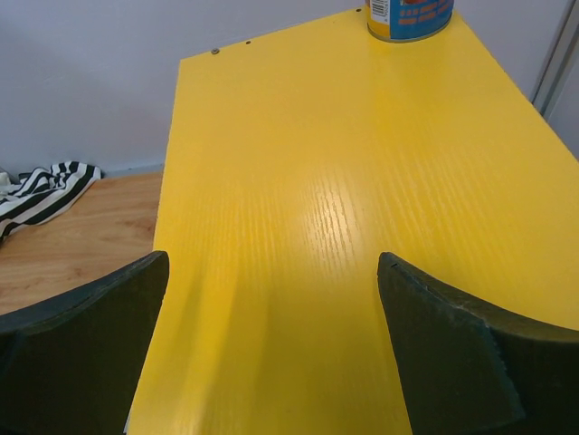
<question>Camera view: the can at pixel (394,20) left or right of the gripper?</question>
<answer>right</answer>
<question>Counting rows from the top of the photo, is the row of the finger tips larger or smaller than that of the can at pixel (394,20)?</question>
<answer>larger</answer>
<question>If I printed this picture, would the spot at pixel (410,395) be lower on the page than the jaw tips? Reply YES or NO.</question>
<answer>YES</answer>
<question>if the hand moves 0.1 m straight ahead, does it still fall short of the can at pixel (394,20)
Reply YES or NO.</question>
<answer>YES</answer>
